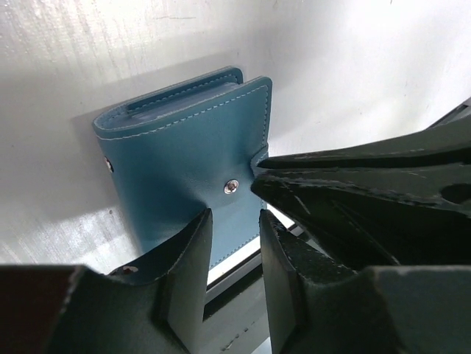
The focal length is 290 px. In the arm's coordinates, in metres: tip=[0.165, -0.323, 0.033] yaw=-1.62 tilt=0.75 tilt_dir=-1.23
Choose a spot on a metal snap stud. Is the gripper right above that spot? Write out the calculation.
Metal snap stud: pixel (231, 187)
Spot straight below the gripper: (216, 207)
Error right in the image ≈ 0.009 m
Error up in the image ≈ 0.010 m
Image right, in the arm's axes = (cos(yaw), sin(yaw)) = (cos(-1.62), sin(-1.62)) = (-0.049, -0.999)
Image up, in the arm's axes = (-sin(yaw), cos(yaw)) = (0.999, -0.049)
Move = error right * image right + error up * image up = 0.009 * (-0.049, -0.999) + 0.010 * (0.999, -0.049) = (0.010, -0.009) m
Target = tip + move = (0.165, -0.323) + (0.010, -0.009) = (0.175, -0.332) m
Distance to move = sqrt(0.010^2 + (-0.009)^2) = 0.013 m
Lined up (within 0.02 m)? 0.013 < 0.02, so yes
